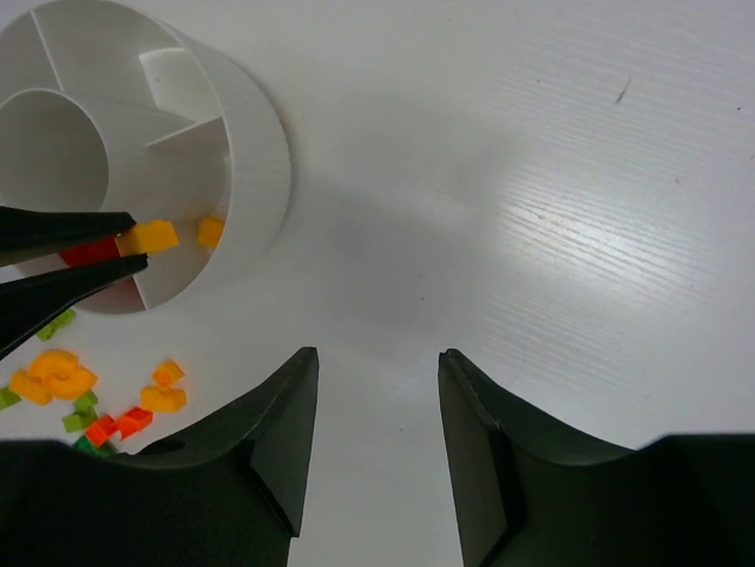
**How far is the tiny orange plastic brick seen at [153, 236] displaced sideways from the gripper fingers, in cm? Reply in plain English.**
8.5 centimetres to the left to line up with the tiny orange plastic brick seen at [153, 236].

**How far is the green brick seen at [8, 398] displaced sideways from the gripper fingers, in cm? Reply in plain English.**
30.2 centimetres to the left to line up with the green brick seen at [8, 398].

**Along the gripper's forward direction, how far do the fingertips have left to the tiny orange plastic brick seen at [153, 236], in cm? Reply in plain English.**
Approx. 5.0 centimetres.

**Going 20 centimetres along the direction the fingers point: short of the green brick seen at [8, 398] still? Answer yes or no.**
no

